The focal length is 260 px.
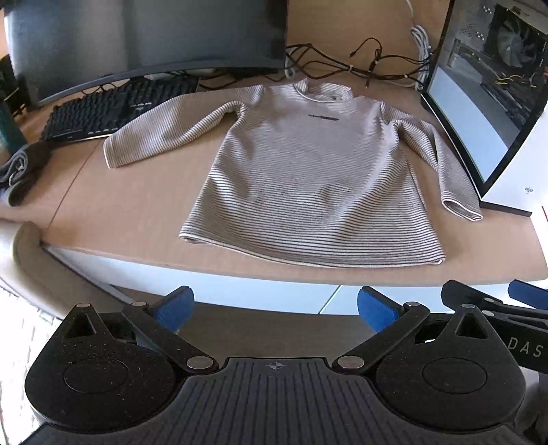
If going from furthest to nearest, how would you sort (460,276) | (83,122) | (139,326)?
(83,122), (460,276), (139,326)

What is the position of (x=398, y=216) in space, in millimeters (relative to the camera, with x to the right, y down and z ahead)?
(168, -13, 319)

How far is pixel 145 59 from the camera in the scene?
372mm

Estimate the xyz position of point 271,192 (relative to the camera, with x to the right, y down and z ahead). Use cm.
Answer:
(-0.4, -4.5, 33.6)

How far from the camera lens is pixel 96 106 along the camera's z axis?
41.1 cm

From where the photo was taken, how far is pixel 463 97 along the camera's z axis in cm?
35.6

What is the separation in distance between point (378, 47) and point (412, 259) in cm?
51.7

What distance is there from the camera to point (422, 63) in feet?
1.54

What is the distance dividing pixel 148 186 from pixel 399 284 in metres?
0.37

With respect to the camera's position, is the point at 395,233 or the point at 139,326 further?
the point at 395,233

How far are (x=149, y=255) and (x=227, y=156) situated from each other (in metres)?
0.18

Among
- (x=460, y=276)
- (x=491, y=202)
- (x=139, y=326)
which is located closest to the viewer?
(x=139, y=326)

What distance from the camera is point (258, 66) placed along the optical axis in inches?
15.21

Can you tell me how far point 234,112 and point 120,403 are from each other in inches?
18.45

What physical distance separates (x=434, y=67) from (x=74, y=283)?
88.1 centimetres

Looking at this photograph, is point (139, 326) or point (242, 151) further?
point (242, 151)

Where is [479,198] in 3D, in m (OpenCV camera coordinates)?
(0.349, -0.048, 0.332)

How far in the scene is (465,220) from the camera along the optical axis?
32.9 centimetres

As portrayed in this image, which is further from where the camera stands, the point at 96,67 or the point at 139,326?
the point at 96,67

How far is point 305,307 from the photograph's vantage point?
0.34m

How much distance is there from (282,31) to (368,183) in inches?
11.27

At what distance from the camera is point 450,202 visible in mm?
333

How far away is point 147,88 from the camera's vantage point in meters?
0.42
